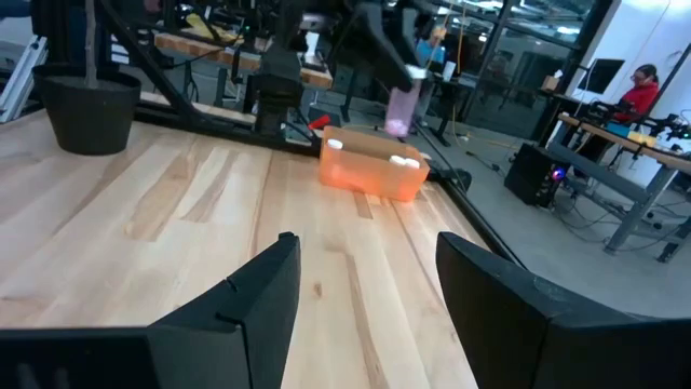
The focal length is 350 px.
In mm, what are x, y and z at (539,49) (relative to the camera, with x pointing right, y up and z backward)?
(2544, 1851, -4570)

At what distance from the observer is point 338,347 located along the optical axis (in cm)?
30.4

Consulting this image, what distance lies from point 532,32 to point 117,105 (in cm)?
532.1

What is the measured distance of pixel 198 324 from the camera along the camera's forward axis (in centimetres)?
5.9

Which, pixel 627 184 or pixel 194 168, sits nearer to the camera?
pixel 194 168

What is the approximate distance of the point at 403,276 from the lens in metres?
0.419

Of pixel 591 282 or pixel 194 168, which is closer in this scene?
pixel 194 168

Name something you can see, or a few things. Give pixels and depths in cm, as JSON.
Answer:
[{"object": "orange bin", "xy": [371, 171], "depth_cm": 57.5}]

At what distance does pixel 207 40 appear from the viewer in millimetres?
1574

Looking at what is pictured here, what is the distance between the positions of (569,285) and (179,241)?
241.5 centimetres

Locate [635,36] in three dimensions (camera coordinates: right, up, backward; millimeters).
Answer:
(3284, 1746, -3949)

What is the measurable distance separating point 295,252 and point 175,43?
5.484 feet

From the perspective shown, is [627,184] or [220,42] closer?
[220,42]

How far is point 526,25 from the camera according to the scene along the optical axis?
14.906 feet

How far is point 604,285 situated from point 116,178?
2742 mm

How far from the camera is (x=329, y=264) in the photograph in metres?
0.404

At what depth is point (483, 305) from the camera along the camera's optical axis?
0.261 ft

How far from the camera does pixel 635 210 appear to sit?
8.760 feet
